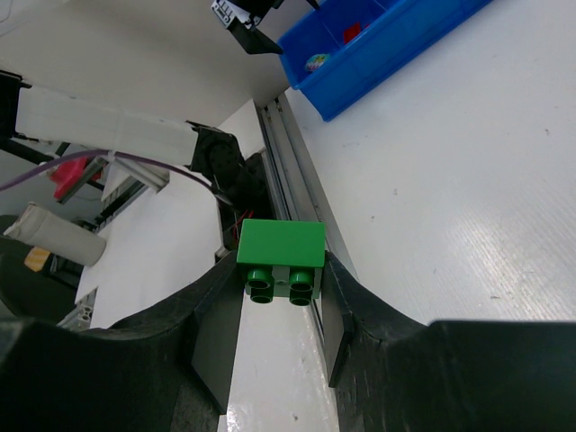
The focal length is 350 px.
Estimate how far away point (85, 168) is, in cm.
130.3
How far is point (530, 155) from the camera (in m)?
0.345
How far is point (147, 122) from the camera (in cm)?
43.5
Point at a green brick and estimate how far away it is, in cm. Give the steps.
Location: (281, 252)
Opposite edges: (237, 260), (323, 264)
Size in pixels = sqrt((323 - 237)^2 + (264 - 260)^2) = 86 px
True size: about 3.1 cm
Depth = focal length * true size / size in pixels = 350 * 3.1 / 86 = 12.6 cm
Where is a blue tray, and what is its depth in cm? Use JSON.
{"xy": [402, 27], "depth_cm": 48.7}
